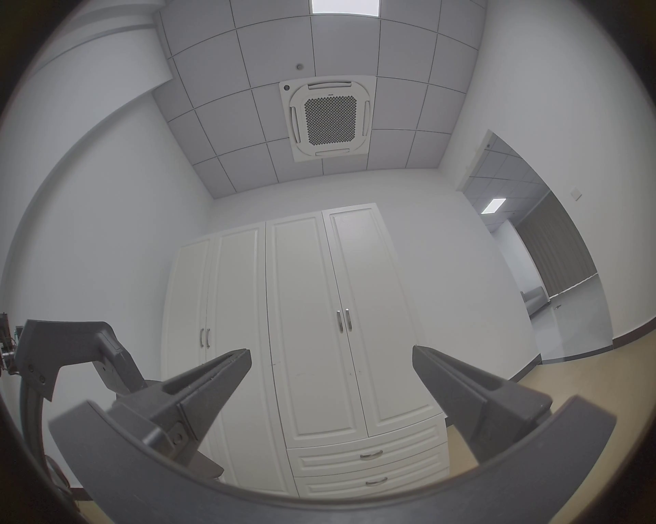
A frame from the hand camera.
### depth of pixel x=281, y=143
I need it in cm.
Somewhere near 172.5 cm.

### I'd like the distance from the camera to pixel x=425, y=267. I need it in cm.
Maybe 157.3 cm.

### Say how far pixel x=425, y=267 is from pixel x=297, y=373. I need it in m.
Somewhere around 1.439 m.

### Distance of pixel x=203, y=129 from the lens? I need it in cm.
Roughly 132.4 cm.

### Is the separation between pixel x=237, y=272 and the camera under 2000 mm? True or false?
True

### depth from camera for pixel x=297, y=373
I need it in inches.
30.2 in.

